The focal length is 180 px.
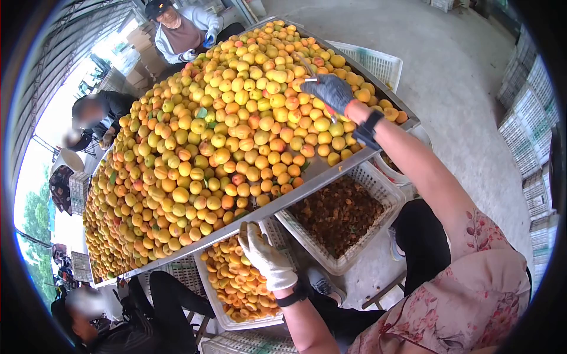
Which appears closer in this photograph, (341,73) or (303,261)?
(341,73)

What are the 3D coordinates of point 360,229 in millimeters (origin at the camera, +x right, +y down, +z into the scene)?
(302, 252, 675)

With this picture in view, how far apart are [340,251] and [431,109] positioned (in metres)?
0.969

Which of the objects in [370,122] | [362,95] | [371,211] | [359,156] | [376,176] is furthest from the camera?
[371,211]

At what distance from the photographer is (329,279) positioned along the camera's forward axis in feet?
2.147

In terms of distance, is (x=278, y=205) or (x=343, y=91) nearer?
(x=343, y=91)

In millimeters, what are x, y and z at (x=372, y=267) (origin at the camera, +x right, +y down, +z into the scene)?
(377, 444, 656)

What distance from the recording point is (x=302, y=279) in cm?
34.8

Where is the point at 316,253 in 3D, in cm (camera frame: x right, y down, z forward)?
(9.2, 26.7, 52.2)

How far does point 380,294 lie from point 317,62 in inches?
39.07

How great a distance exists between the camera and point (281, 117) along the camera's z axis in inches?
20.02

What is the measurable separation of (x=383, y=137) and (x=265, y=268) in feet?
1.036

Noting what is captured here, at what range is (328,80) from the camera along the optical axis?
1.081 feet

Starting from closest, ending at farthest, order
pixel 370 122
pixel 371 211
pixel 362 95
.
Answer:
pixel 370 122 → pixel 362 95 → pixel 371 211

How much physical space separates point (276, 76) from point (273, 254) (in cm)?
45.2

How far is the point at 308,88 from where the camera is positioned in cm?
35.2

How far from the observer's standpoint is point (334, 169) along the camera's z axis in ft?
1.389

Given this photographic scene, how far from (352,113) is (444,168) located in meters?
0.197

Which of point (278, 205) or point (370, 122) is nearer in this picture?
point (370, 122)

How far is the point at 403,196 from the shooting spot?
19.96 inches

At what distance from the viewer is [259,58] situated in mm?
504

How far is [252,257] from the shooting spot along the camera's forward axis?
0.305m

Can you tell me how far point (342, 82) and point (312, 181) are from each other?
0.767 ft
